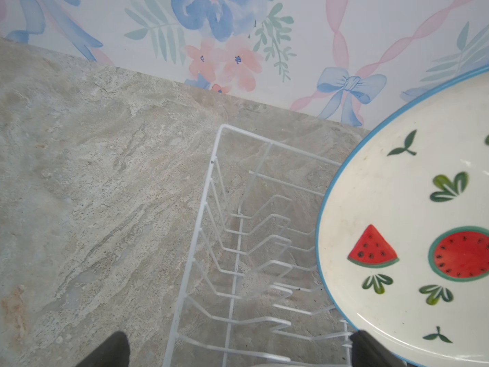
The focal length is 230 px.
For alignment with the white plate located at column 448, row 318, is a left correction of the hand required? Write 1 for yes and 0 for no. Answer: 0
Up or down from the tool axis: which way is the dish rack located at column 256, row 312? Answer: In the gripper's frame, the vertical direction toward the dish rack located at column 256, row 312 is down.
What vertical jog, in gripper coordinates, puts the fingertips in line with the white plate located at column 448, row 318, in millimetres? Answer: The TCP, moving up or down in gripper coordinates to center on the white plate located at column 448, row 318, needs to go 59 millimetres down.
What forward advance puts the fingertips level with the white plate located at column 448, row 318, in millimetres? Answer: I'd say 60 millimetres.
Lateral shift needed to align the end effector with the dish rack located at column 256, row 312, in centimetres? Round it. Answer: Roughly 2 centimetres right for the dish rack located at column 256, row 312.
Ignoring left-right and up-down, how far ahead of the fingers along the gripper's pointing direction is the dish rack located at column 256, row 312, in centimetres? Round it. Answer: Estimated 14 centimetres.
